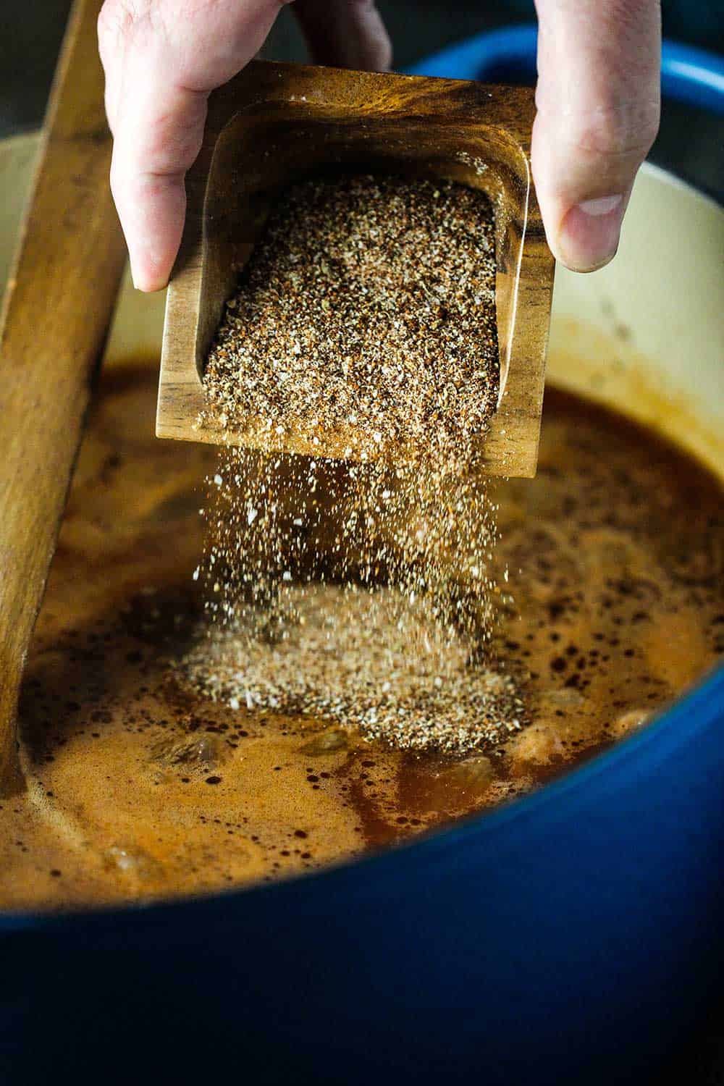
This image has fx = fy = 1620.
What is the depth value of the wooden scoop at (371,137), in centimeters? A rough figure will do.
35 centimeters
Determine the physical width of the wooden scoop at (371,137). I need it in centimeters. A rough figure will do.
7 centimeters
